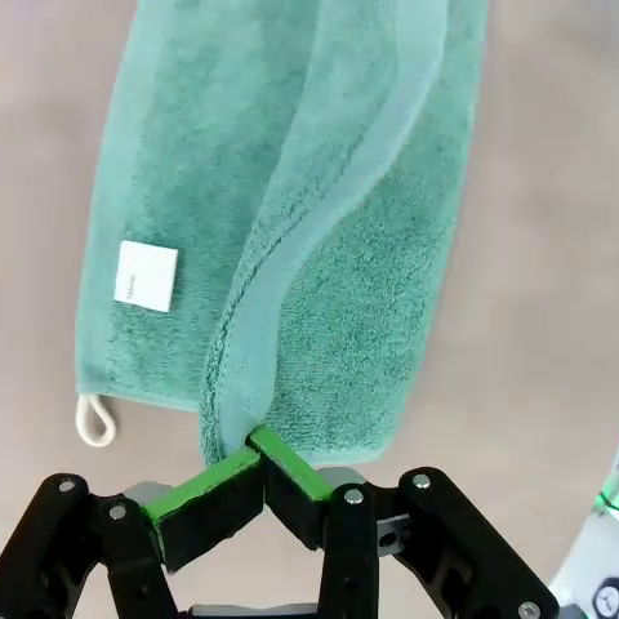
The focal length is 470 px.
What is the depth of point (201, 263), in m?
0.234
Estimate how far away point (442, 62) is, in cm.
21.3
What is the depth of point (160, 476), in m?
0.262
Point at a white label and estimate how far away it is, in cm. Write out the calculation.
Position in the image: (145, 284)
Edges: (140, 305), (150, 245)
Size in the image = sqrt((150 - 140)**2 + (305 - 245)**2) = 61 px
Real size ~ 3.1 cm
Depth = focal length * real size / size in the image = 470 * 3.1 / 61 = 23.9 cm
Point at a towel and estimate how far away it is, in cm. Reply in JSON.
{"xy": [284, 147], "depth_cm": 22.2}
